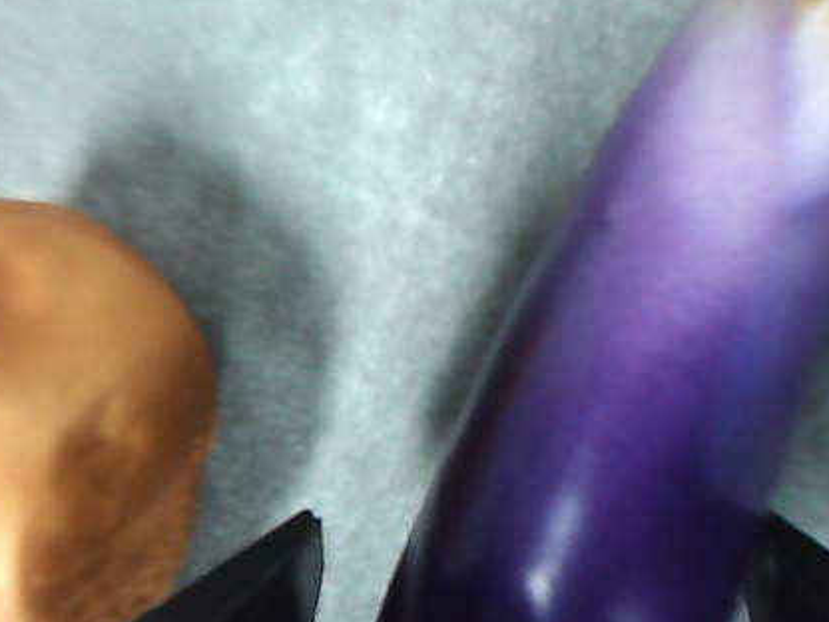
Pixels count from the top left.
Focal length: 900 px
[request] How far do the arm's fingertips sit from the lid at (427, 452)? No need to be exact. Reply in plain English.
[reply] I don't see the lid anywhere in the frame.
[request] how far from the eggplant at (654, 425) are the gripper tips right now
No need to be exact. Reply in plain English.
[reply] Right now, the eggplant at (654, 425) is 4 cm from the gripper tips.
